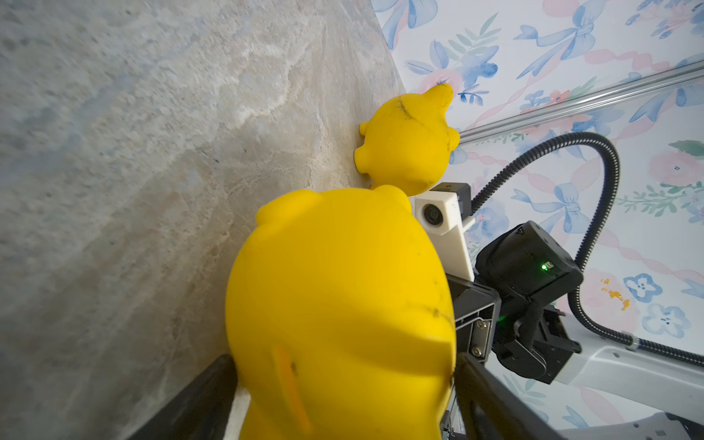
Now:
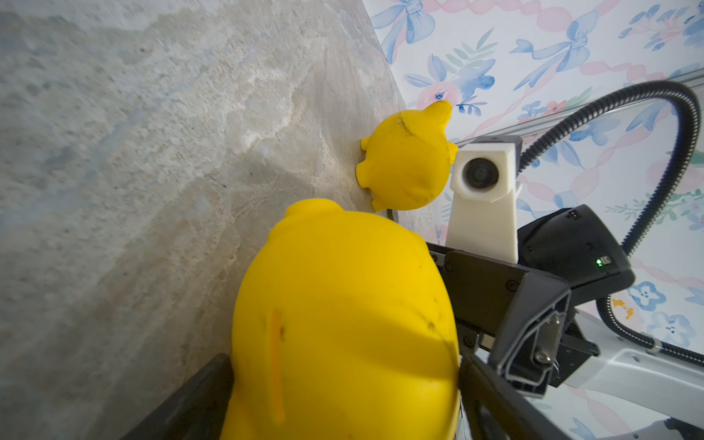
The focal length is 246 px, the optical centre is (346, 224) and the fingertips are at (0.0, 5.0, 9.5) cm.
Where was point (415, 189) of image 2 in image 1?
[414, 175]
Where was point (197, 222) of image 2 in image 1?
[188, 195]
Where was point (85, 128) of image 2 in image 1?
[66, 89]
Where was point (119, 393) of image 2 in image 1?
[107, 362]
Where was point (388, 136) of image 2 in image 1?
[387, 120]
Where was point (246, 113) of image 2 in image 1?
[240, 87]
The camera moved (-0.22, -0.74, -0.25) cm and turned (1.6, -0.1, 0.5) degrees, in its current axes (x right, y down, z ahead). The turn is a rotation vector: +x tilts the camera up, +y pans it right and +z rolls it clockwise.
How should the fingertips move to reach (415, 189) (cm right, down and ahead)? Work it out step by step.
Match in image 1: (414, 175)
Lens distortion: small
Corrected for the turn = (414, 175) rotated by (-1.6, 0.1, -0.5) degrees = (414, 181)
Disparity in y = 181 - 189 = -8 px, too small to triangulate
Depth ~ 26.4 cm
Right of the camera ~ 7.4 cm
Down from the camera ~ -3.5 cm
Offset = (right, down, depth) - fingertips = (7.4, -3.5, 26.4) - (0.0, 5.0, 9.5) = (7.4, -8.5, 16.9) cm
Would the fingertips close on that exact spot? no
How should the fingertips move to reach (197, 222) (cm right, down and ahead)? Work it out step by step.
Match in image 1: (188, 195)
Lens distortion: small, but non-square pixels can throw off triangulation
Depth ~ 11.4 cm
Right of the camera = (x - centre x) * depth / focal length = (197 - 346) * 11.4 / 246 = -6.9 cm
Down from the camera = (y - centre y) * depth / focal length = (222 - 224) * 11.4 / 246 = -0.1 cm
Offset = (right, down, depth) - fingertips = (-6.9, -0.1, 11.4) - (0.0, 5.0, 9.5) = (-6.9, -5.1, 1.9) cm
Would the fingertips close on that exact spot? no
